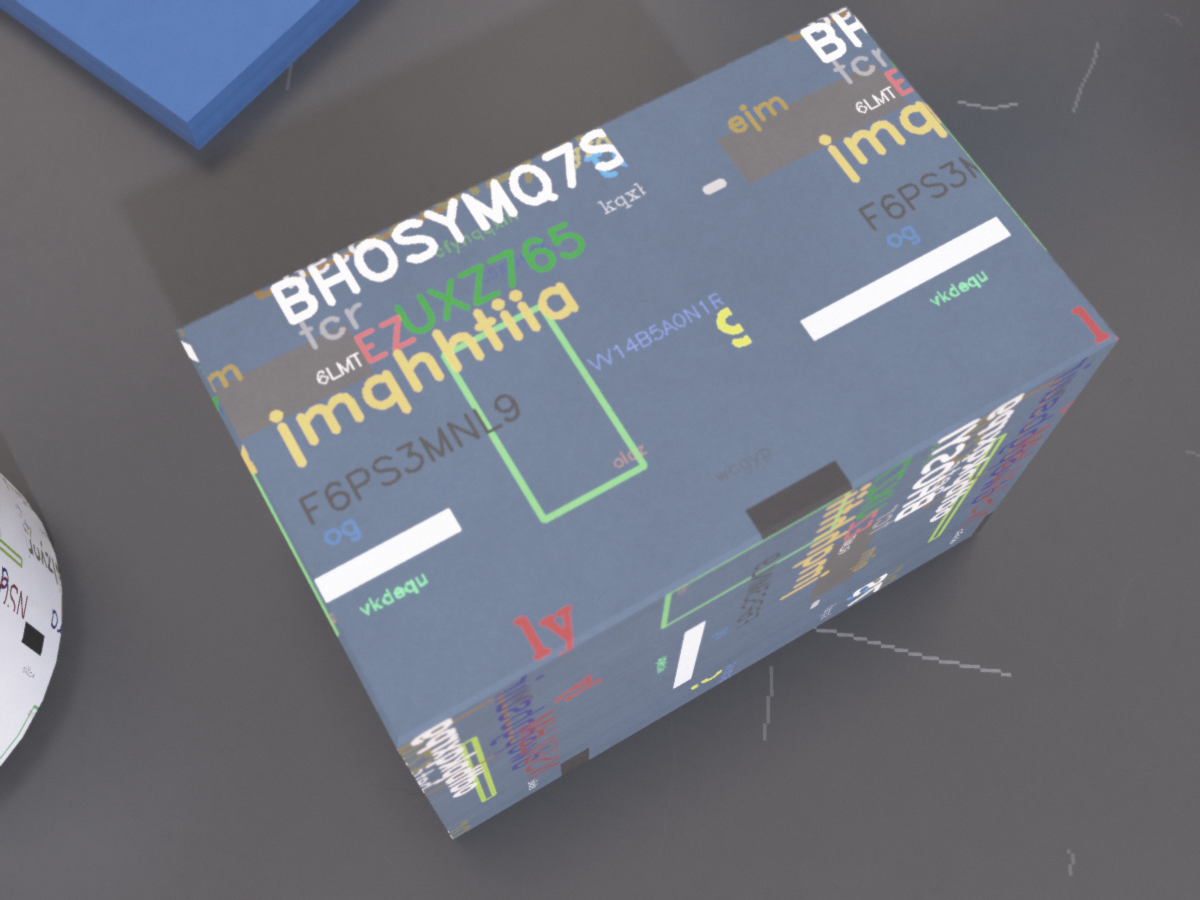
Is the point at (918, 560) out past 60 cm from the camera? True or false?
Answer: False
how far away is the point at (1055, 266) from the camera in this shot
Answer: 20.1 cm
Need the closer of the point at (839, 572) and the box at pixel (647, 406) to the camera.
Answer: The box at pixel (647, 406)
how about the point at (512, 213), is it farther than 40 cm from the camera
True or false?
Answer: False
Check whether the distance from the camera to the point at (413, 148) exceeds 20 cm. True or false?
Answer: True
